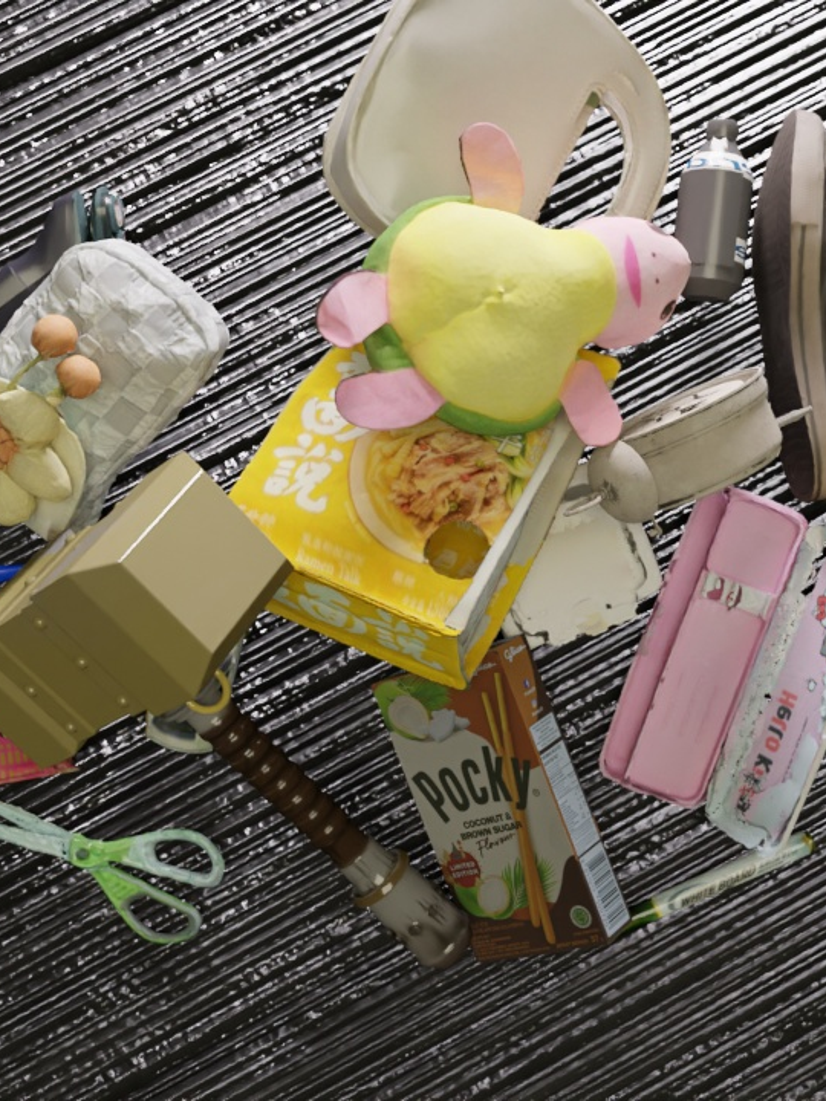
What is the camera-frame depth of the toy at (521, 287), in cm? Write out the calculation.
Edge pixels: (514, 145), (341, 417)
Actual size across the line of sight ≈ 18.1 cm
Size in the image = √((514 − 341)² + (417 − 145)²) = 322 px
Focal length ≈ 1400 px
Distance from the camera = focal length × actual size ÷ size in the image = 1400 × 18.1 ÷ 322 = 78.7 cm
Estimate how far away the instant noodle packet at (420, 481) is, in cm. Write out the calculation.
Edge pixels: (254, 454), (529, 573)
Actual size across the line of sight ≈ 17.5 cm
Size in the image = √((529 − 254)² + (573 − 454)²) = 300 px
Distance from the camera = focal length × actual size ÷ size in the image = 1400 × 17.5 ÷ 300 = 81.7 cm
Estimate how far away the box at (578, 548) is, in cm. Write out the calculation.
Edge pixels: (586, 464), (505, 635)
Actual size across the line of sight ≈ 11.5 cm
Size in the image = √((586 − 505)² + (635 − 464)²) = 189 px
Distance from the camera = focal length × actual size ÷ size in the image = 1400 × 11.5 ÷ 189 = 85.2 cm
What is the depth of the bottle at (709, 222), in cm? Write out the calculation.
Edge pixels: (721, 118), (705, 302)
Actual size across the line of sight ≈ 11.5 cm
Size in the image = √((721 − 705)² + (302 − 118)²) = 185 px
Distance from the camera = focal length × actual size ÷ size in the image = 1400 × 11.5 ÷ 185 = 87.0 cm
